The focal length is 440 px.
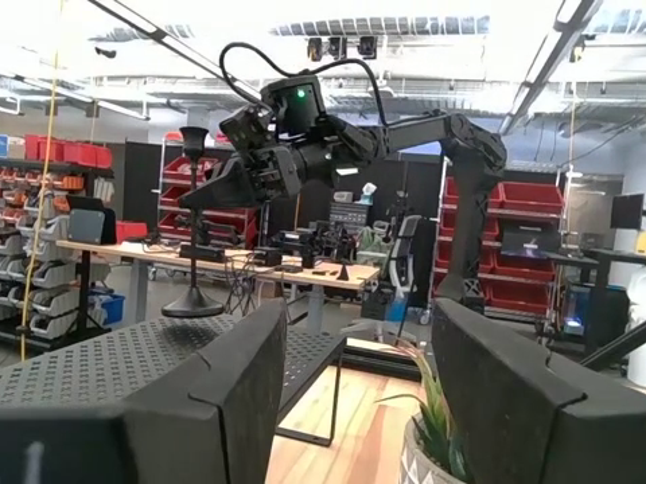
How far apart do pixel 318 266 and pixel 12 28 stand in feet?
12.193

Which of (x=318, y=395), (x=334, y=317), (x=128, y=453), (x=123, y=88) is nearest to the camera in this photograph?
(x=128, y=453)

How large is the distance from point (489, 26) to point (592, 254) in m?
1.997

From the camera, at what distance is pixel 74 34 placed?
12.989 ft

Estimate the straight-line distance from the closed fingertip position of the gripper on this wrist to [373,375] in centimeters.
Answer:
68.3

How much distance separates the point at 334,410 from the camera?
1.785ft

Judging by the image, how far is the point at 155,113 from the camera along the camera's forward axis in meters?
5.003

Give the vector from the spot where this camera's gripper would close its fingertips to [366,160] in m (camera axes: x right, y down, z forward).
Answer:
(0.050, -0.131, 0.488)

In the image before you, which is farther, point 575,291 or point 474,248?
point 575,291

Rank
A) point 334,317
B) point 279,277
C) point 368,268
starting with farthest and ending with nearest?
point 334,317 → point 368,268 → point 279,277

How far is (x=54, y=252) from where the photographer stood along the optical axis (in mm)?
2707

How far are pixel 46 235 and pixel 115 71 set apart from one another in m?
2.750

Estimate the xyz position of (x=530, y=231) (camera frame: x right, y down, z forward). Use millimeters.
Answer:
(1808, -87, 3773)

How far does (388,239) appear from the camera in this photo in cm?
356.6

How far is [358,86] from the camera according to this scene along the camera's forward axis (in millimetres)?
4467

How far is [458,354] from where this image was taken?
0.089 metres

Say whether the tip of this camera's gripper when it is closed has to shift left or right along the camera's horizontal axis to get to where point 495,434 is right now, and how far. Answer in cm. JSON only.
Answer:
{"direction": "right", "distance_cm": 2.0}

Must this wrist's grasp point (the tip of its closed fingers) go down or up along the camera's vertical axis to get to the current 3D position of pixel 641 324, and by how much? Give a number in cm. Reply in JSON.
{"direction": "down", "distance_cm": 10.5}

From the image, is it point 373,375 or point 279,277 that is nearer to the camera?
point 373,375

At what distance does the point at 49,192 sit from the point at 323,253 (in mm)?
1724

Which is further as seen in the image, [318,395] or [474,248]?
[474,248]

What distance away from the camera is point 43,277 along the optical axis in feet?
8.755

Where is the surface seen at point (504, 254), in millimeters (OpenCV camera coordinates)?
(1646, 117, 3950)

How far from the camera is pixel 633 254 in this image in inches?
135.95

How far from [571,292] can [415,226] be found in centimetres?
147.2

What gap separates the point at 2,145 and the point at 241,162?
10.098 ft

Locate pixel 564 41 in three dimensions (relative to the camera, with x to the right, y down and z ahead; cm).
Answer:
(166.3, -138.4, 298.1)
